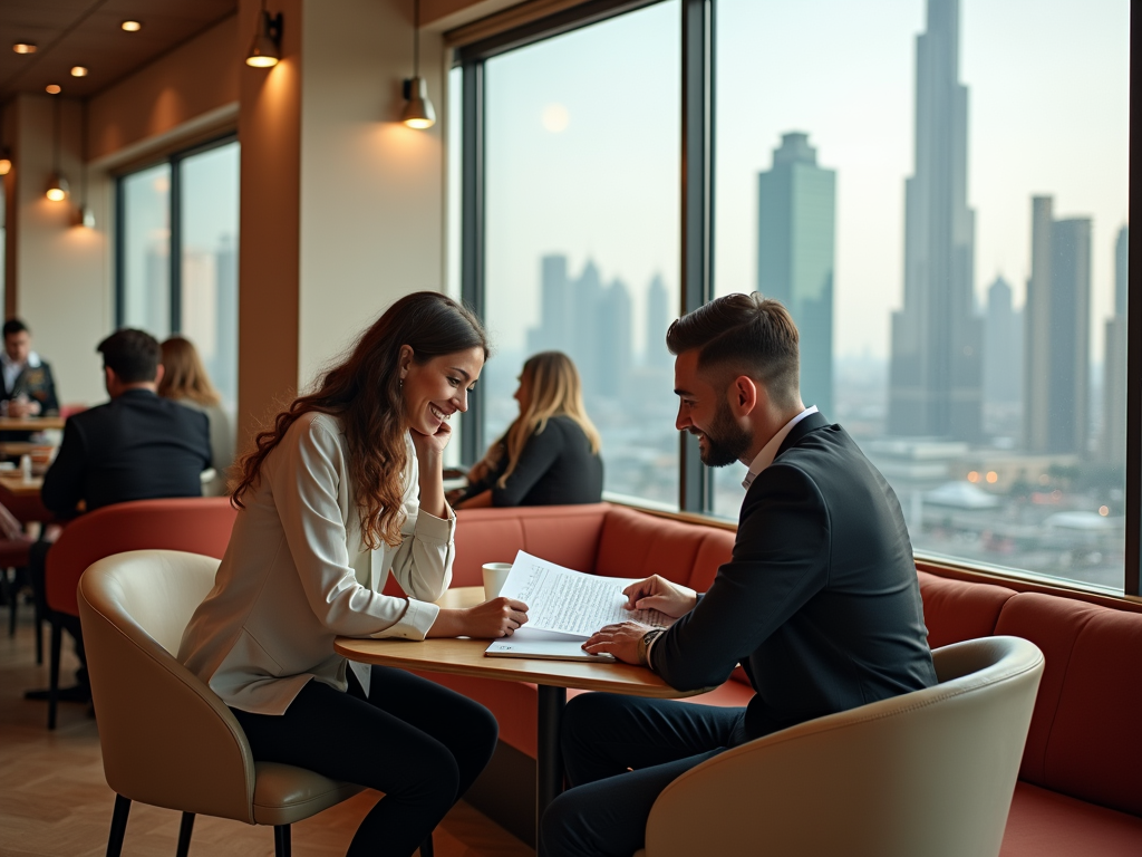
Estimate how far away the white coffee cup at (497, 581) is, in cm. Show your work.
Opposite edges: (489, 562), (489, 601)
Real size ≈ 7.9 cm
Size in the image = 601 − 562 = 39 px
Focal length ≈ 1090 px
Distance = focal length × real size / size in the image = 1090 × 7.9 / 39 = 220.8 cm
